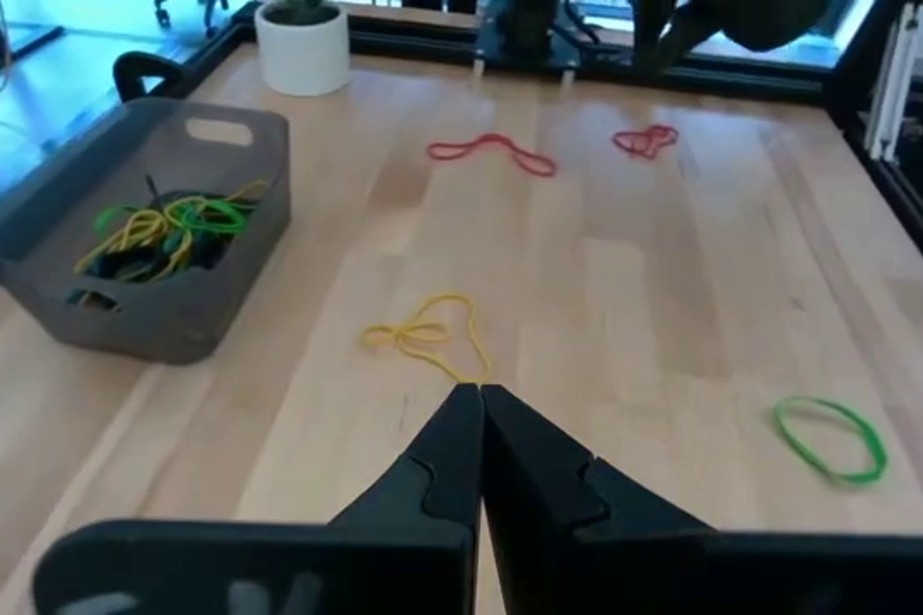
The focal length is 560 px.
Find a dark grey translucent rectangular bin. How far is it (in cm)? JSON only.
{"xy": [205, 147], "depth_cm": 45.9}
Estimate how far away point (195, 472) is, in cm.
30.7
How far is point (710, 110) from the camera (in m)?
0.632
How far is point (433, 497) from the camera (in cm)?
6.2
